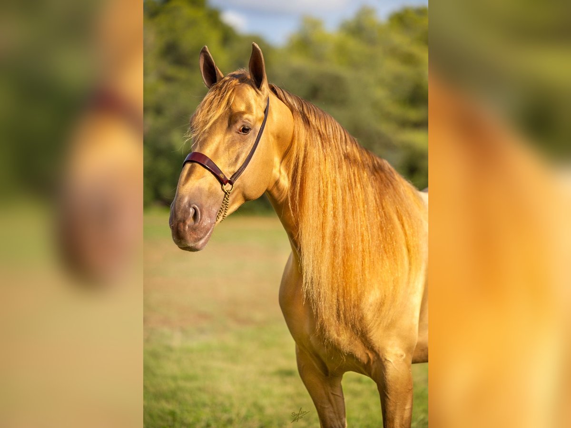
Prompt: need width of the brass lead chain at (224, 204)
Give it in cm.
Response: 2

